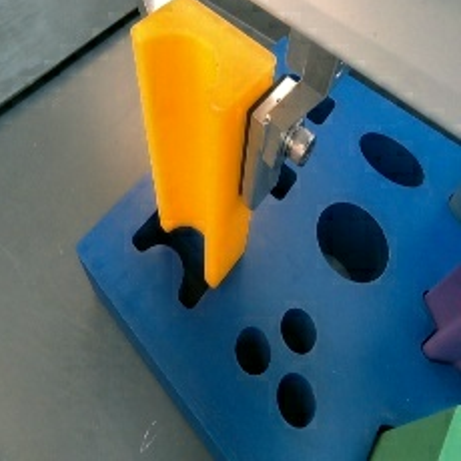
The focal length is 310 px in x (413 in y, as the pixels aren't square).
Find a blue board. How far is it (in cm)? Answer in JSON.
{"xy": [353, 365], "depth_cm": 15.9}
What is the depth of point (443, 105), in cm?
6.0
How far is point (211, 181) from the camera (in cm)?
12.7
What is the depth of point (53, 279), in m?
0.232
